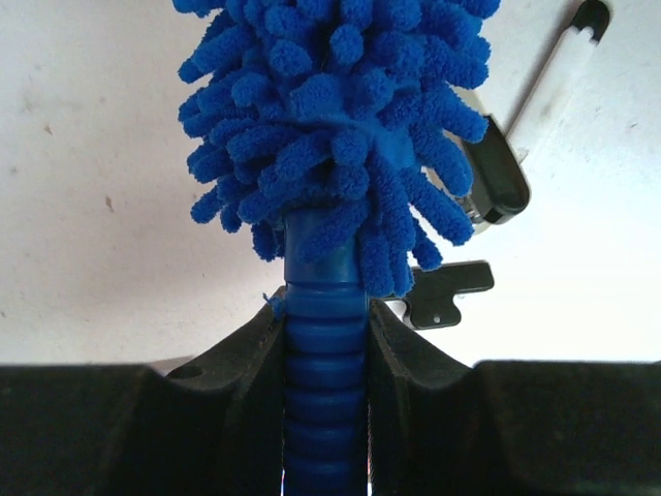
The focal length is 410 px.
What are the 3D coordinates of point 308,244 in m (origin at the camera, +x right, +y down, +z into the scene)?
(-0.006, -0.001, 0.106)

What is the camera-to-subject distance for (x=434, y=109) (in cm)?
10.4

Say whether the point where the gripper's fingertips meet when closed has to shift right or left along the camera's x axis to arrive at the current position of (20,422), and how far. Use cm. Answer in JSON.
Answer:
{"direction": "left", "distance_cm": 2.2}

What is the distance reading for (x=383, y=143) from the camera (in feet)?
0.338

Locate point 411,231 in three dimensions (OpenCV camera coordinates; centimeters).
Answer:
(2.0, -0.4, 10.2)

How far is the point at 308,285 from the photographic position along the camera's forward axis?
0.113m

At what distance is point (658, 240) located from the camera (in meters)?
0.321

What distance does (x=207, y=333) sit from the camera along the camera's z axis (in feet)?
0.909

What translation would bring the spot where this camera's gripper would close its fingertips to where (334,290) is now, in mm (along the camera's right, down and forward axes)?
(3, -6, -37)

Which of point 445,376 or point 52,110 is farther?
point 52,110

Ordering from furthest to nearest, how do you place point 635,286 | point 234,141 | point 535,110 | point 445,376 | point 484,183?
point 635,286 > point 535,110 > point 484,183 > point 234,141 > point 445,376

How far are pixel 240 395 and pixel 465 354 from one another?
273 mm

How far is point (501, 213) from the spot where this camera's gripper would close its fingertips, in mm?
150

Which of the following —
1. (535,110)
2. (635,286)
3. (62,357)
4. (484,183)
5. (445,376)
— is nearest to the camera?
(445,376)

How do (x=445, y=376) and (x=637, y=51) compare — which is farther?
(x=637, y=51)

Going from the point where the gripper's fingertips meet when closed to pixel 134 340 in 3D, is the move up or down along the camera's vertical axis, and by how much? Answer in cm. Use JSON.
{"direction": "down", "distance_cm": 4.4}

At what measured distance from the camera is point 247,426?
0.060 meters

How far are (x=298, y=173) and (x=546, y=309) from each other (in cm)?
28.0

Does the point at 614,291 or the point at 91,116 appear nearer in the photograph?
the point at 91,116

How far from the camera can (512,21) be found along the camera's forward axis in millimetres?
310

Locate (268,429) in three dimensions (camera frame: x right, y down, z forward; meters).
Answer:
(-0.013, 0.037, 0.082)

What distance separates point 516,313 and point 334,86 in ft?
0.873

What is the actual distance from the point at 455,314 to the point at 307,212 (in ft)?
0.671

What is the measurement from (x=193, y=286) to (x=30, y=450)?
0.257 metres

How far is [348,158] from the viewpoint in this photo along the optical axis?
95 millimetres

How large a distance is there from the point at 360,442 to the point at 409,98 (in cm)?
9.3

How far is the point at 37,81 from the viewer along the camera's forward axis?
0.875 ft
